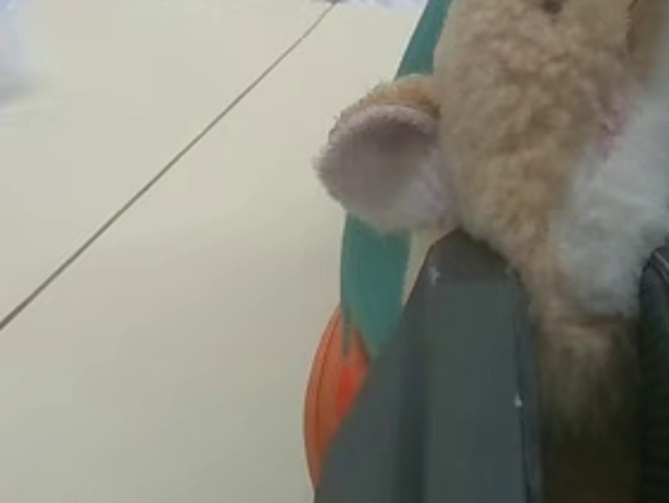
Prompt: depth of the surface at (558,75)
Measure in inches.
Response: Approx. 3.4 in

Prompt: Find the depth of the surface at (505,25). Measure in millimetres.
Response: Approx. 91 mm

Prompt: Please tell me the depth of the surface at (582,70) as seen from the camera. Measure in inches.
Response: Approx. 3.4 in

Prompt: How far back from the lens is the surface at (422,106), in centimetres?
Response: Approx. 9.6 cm

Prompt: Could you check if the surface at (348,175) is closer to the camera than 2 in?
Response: No

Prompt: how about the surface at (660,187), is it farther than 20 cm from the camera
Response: No

